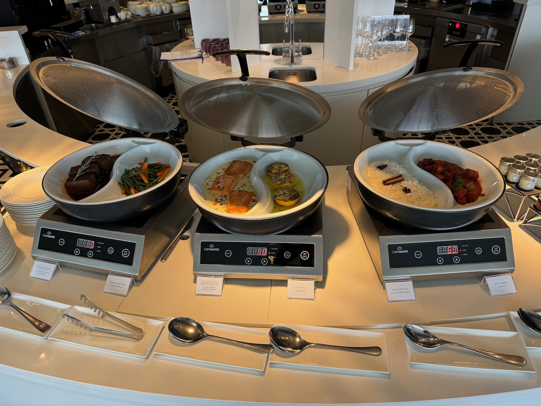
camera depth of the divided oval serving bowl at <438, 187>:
111 cm.
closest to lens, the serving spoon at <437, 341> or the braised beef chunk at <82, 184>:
The serving spoon.
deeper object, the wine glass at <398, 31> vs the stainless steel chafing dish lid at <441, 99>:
The wine glass.
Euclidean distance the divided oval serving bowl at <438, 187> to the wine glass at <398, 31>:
176 cm.
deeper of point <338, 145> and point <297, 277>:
Point <338, 145>.
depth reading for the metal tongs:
100 cm.
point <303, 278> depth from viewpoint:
106 cm.
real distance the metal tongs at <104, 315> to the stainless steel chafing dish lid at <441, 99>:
102 cm.
